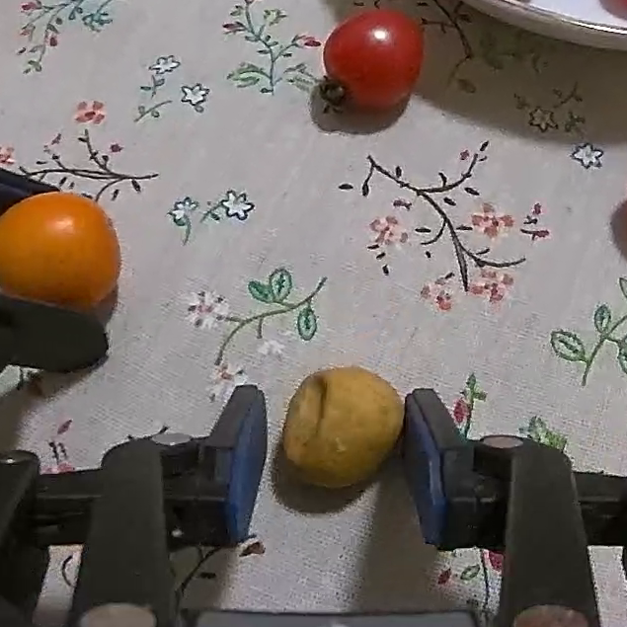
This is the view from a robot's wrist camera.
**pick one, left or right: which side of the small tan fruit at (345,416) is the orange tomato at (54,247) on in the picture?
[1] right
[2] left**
[2]

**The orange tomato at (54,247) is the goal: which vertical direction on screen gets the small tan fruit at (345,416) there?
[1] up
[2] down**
[1]

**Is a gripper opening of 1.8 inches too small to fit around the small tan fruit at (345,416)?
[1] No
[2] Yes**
[1]

